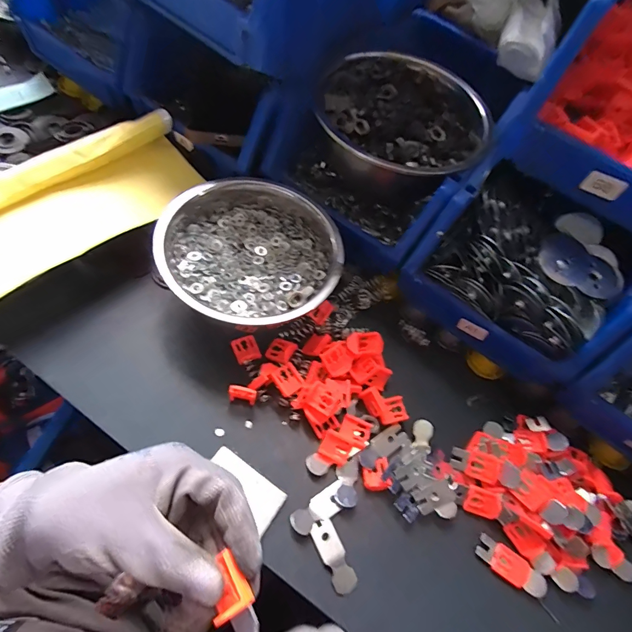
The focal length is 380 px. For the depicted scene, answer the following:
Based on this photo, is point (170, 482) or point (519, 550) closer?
point (170, 482)

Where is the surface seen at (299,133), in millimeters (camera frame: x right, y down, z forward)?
(-20, -216, 453)

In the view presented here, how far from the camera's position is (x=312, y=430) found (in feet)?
1.260

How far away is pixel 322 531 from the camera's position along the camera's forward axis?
342 millimetres

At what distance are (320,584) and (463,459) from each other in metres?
0.181

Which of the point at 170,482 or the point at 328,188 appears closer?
the point at 170,482

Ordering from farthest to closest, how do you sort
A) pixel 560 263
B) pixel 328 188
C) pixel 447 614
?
1. pixel 328 188
2. pixel 560 263
3. pixel 447 614

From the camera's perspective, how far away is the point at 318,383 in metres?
0.379

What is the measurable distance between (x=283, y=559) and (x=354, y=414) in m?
0.144

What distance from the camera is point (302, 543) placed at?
0.336 m

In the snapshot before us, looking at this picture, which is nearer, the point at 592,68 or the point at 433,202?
the point at 433,202

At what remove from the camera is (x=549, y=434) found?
0.407 m

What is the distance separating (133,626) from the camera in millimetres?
403

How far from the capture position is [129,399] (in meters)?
0.377

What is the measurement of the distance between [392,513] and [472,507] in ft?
0.267

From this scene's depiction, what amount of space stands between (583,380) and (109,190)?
0.562 metres

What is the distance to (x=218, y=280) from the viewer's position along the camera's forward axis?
395mm

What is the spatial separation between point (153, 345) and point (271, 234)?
179mm

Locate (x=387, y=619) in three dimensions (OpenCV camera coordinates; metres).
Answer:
(0.061, 0.259, 0.326)

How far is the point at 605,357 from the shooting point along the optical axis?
1.207 ft

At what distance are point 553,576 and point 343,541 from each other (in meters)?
0.204

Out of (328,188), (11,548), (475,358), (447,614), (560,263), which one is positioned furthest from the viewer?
(328,188)

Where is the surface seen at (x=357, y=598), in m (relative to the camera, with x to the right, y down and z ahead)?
(0.036, 0.242, 0.327)
